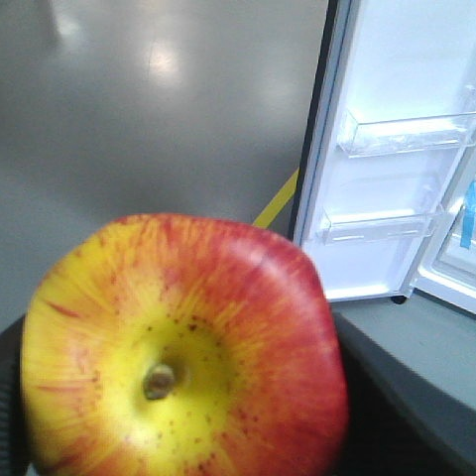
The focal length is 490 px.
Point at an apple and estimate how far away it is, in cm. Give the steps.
Pixel: (181, 349)
Opposite edges: (23, 345), (337, 345)
Span in pixels = 337 - 23 = 314 px
Real span ≈ 5.9 cm
Distance from the camera = focal length × real span / span in pixels = 490 × 5.9 / 314 = 9.2 cm
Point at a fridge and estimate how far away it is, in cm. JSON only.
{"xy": [400, 212], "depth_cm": 119.9}
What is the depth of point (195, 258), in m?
0.10
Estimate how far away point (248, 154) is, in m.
2.06
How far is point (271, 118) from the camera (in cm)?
223.8
